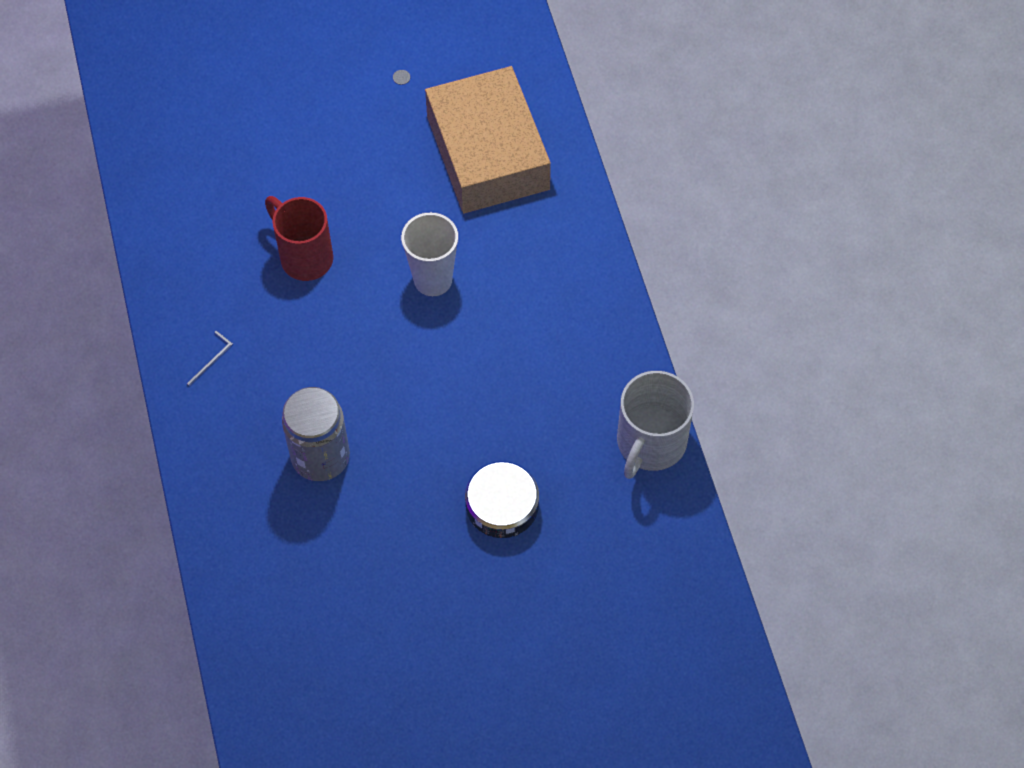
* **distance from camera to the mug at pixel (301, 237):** 2.4 meters
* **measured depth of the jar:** 2.1 meters
